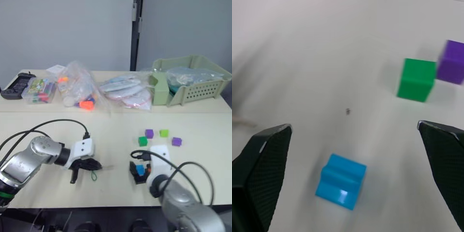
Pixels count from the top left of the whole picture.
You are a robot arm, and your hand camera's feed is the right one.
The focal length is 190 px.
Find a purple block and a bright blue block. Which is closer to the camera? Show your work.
Purple block: at (457, 61), depth ~ 18.0 cm
Bright blue block: at (342, 181), depth ~ 14.5 cm
Comparison: 14.5 < 18.0
Closer to the camera: bright blue block
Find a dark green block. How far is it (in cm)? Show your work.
Location: (417, 79)
Endpoints: (413, 100), (421, 60)
Size in pixels = sqrt((421 - 413)**2 + (100 - 60)**2) = 41 px
Actual size ~ 3.9 cm
Distance = focal length * actual size / size in pixels = 190 * 3.9 / 41 = 18.1 cm
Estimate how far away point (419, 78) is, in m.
0.172
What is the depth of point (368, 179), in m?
0.152
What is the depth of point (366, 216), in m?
0.138
